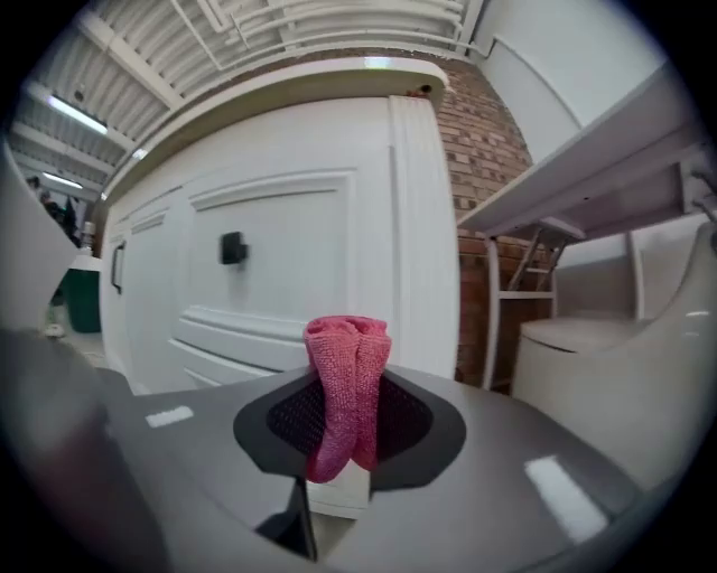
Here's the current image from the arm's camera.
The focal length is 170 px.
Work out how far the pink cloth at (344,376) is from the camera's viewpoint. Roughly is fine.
It's about 0.08 m away.
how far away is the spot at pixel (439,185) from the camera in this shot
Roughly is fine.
0.13 m, roughly.
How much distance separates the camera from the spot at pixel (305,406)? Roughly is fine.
0.07 m, roughly.
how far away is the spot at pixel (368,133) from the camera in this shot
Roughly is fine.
0.14 m from the camera.
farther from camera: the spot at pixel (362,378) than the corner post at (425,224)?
No.
